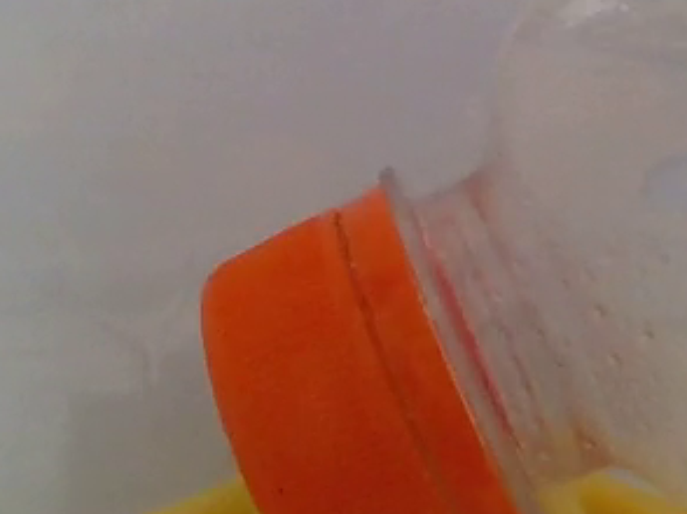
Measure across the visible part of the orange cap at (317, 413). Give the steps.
True size ≈ 1.6 cm
Endpoints: (233, 448), (444, 362)
Size in the image = √((444 − 233)² + (448 − 362)²) = 228 px
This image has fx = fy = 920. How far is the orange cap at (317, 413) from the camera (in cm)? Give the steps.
Distance = focal length × true size ÷ size in the image = 920 × 1.6 ÷ 228 = 6.5 cm
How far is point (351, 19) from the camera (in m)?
0.12
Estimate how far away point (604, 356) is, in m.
0.10
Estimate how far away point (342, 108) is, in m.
0.11
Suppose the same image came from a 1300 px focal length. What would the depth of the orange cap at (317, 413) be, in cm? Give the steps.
Distance = focal length × true size ÷ size in the image = 1300 × 1.6 ÷ 228 = 9.1 cm
